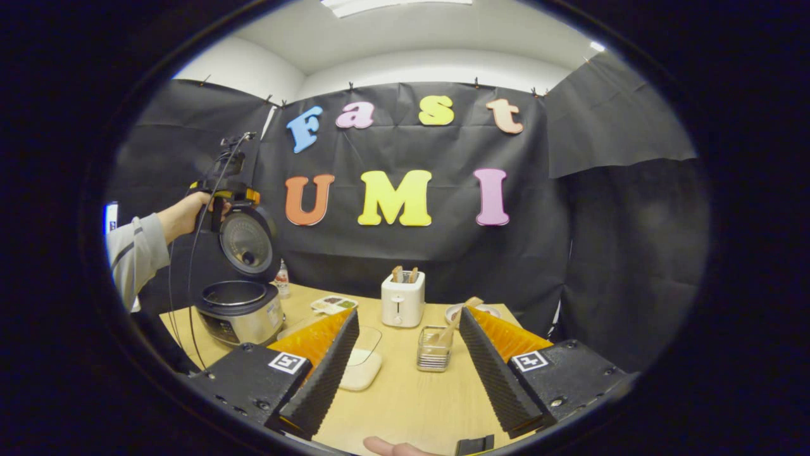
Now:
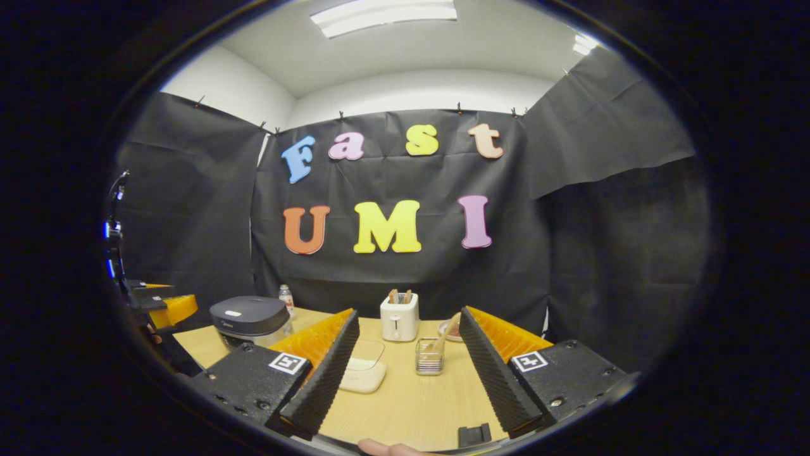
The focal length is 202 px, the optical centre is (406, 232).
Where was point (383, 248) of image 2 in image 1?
[390, 220]
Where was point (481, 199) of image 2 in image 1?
[499, 173]
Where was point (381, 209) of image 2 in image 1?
[389, 179]
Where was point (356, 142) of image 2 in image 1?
[366, 111]
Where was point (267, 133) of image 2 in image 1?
[273, 106]
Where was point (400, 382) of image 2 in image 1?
[399, 377]
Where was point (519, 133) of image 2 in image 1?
[540, 112]
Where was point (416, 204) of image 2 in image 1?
[428, 174]
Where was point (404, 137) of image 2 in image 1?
[417, 106]
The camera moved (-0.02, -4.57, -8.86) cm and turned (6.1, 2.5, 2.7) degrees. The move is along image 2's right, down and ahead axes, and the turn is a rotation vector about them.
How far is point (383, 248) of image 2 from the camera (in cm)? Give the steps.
In image 1: (390, 220)
Lens distortion: small
With the camera's turn undone = (390, 220) rotated by (-6.1, -2.5, -2.7) degrees = (381, 242)
Parallax in y = 242 - 248 = -6 px, too small to triangulate
Depth by eye ~ 103.9 cm
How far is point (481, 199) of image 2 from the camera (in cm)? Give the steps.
In image 1: (499, 173)
Lens distortion: too large to triangulate
Depth by eye ~ 101.1 cm
